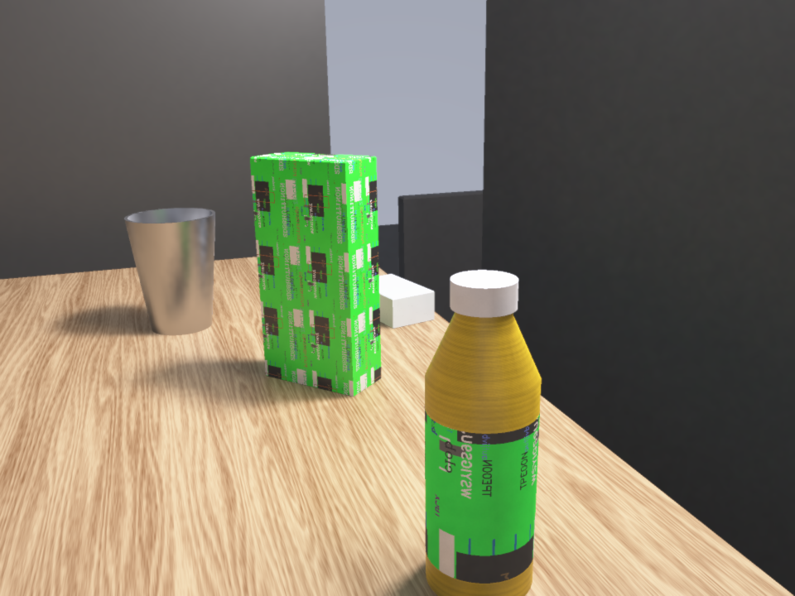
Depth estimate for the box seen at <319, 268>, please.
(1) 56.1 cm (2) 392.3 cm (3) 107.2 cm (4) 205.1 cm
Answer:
(1)
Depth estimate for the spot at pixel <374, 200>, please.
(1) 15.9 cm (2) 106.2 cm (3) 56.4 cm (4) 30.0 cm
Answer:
(3)
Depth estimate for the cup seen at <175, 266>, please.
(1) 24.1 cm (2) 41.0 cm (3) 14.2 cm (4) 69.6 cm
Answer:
(4)
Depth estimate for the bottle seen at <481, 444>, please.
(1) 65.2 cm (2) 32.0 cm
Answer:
(2)
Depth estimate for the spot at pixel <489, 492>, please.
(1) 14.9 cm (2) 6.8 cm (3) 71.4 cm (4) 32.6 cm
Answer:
(4)
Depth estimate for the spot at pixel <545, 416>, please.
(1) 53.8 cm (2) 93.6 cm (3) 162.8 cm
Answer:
(1)
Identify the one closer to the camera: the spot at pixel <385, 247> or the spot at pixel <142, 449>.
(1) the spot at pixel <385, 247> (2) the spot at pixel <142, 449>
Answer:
(2)
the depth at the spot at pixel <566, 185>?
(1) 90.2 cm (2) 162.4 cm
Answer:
(1)
